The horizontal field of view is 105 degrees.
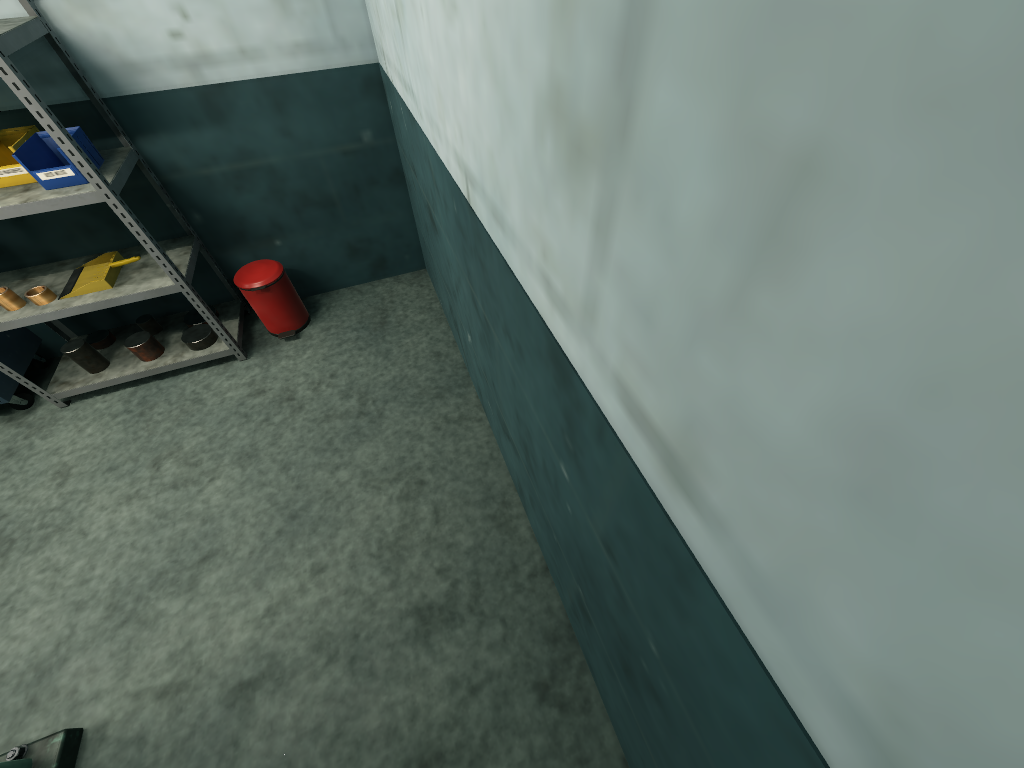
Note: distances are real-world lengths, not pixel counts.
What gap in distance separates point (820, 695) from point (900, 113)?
0.413 meters

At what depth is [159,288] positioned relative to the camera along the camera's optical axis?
5.880ft

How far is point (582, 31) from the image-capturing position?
0.364 meters

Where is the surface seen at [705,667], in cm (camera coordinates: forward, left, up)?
(50.0, -24.4, -35.8)

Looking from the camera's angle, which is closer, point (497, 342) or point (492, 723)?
point (497, 342)

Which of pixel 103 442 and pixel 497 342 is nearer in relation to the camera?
pixel 497 342

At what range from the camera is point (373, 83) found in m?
1.887

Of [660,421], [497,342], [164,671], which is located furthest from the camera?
[164,671]

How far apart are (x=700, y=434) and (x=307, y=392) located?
209.1 cm

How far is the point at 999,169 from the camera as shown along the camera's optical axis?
151mm

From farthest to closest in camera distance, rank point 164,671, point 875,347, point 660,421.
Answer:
point 164,671, point 660,421, point 875,347

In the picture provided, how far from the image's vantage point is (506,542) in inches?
61.20

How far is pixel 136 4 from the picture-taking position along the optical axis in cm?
147.6

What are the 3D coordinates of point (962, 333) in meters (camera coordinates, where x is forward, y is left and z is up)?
(0.175, -0.199, 0.022)

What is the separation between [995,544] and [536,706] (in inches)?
55.75

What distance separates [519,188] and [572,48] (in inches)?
9.79

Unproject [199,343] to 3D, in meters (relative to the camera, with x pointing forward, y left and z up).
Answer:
(2.102, 1.659, 0.215)

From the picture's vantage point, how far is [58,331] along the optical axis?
2163 mm

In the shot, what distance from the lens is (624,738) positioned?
43.11 inches

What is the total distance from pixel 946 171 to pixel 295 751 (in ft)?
5.838

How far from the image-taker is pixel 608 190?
0.399m

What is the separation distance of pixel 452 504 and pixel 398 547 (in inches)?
10.28
